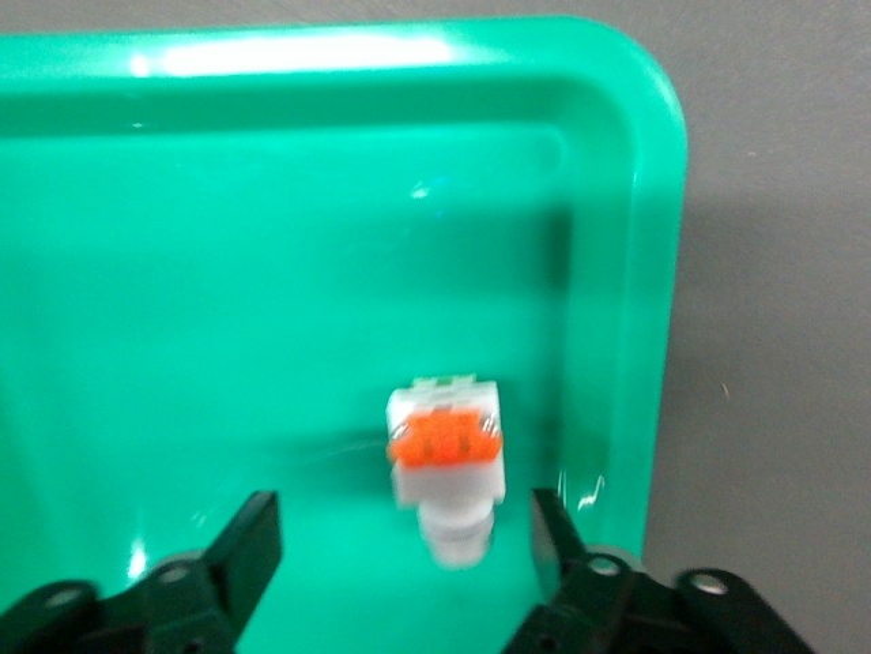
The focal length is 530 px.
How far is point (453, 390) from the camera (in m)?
0.18
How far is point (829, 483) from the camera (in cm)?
19.9
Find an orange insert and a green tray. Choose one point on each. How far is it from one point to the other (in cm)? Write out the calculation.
Orange insert: pixel (442, 436), depth ≈ 16.6 cm
Green tray: pixel (270, 225), depth ≈ 17.3 cm
Difference across the image ≈ 8.8 cm
Depth difference = 17.3 - 16.6 = 0.7 cm
Straight-line distance = √(difference across the image² + depth difference²) = √(8.8² + 0.7²) = 8.8 cm
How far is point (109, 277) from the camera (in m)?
0.18
